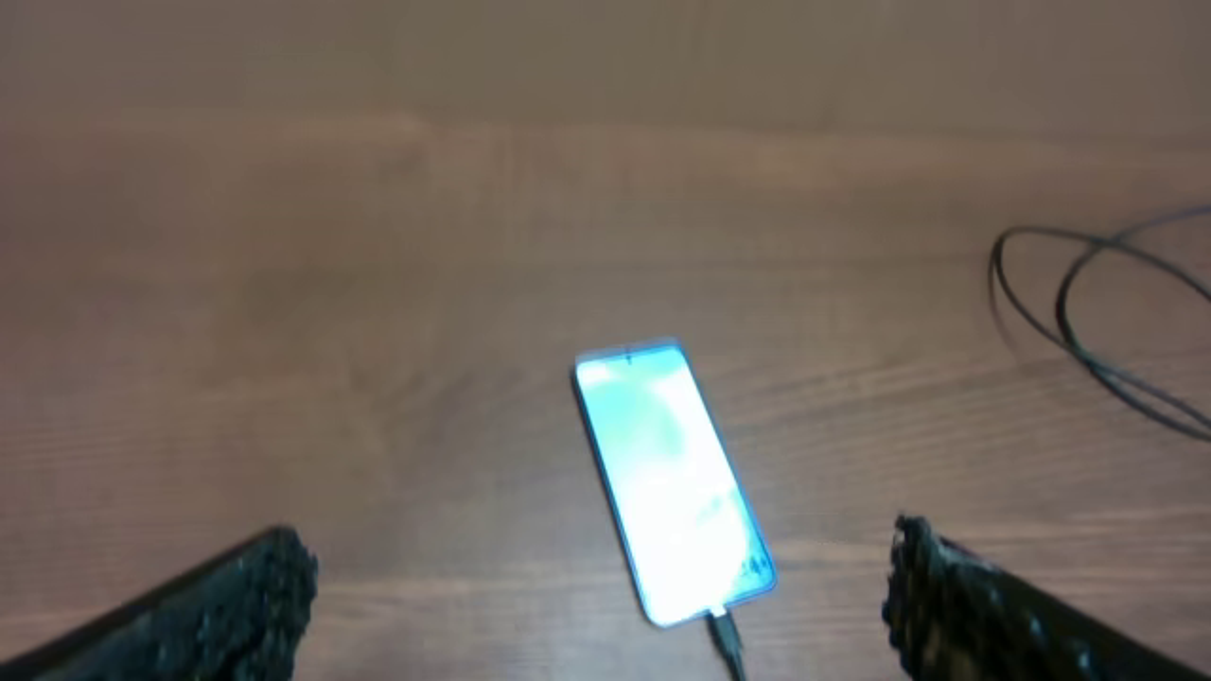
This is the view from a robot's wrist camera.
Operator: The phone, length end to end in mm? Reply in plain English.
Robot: It's about 168 millimeters long.
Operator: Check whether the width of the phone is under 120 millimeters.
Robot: yes
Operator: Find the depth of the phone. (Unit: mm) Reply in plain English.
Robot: The depth is 335 millimeters.
